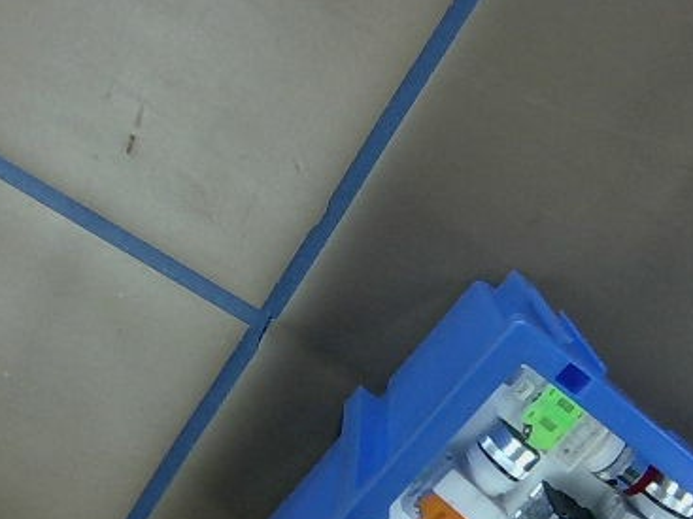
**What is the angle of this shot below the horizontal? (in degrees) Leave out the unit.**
77

